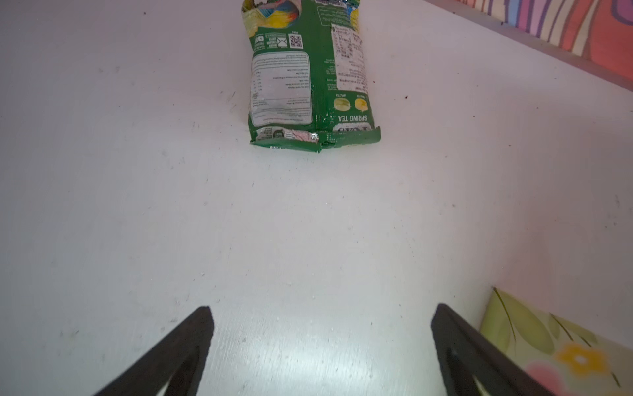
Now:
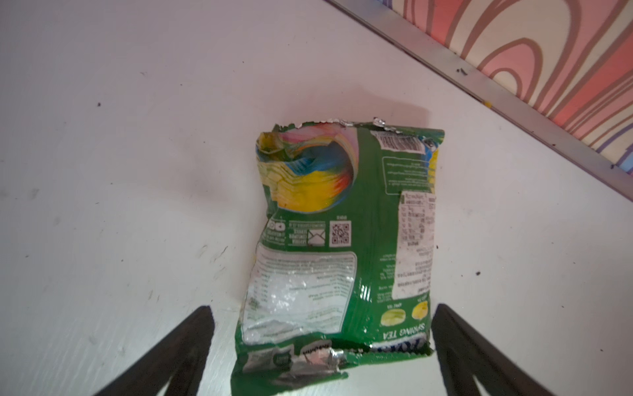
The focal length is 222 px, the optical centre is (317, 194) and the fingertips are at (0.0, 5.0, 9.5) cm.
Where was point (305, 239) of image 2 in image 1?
[276, 43]
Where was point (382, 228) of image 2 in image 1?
[322, 43]
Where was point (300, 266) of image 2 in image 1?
[276, 61]
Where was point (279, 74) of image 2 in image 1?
out of view
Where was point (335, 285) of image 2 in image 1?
[300, 78]
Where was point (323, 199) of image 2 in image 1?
[283, 22]
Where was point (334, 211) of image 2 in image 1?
[290, 29]
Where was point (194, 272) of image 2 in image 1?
[217, 108]
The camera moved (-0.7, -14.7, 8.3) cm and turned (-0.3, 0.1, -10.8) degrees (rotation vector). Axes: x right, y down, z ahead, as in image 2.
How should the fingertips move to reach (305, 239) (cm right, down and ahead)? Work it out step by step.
In image 1: (276, 43)
Lens distortion: small, but non-square pixels can throw off triangulation
Estimated depth ≈ 10.7 cm
Right of the camera ≈ -0.6 cm
Down from the camera ≈ 2.0 cm
Offset = (right, down, depth) − fingertips = (-0.6, 2.0, 10.7) − (0.0, 5.0, 9.5) = (-0.6, -3.0, 1.2) cm
Between the fingers? no
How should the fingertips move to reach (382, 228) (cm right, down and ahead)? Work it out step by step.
In image 1: (322, 43)
Lens distortion: small, but non-square pixels can throw off triangulation
Estimated depth ≈ 12.1 cm
Right of the camera ≈ 3.6 cm
Down from the camera ≈ 1.7 cm
Offset = (right, down, depth) − fingertips = (3.6, 1.7, 12.1) − (0.0, 5.0, 9.5) = (3.6, -3.3, 2.6) cm
Between the fingers? no
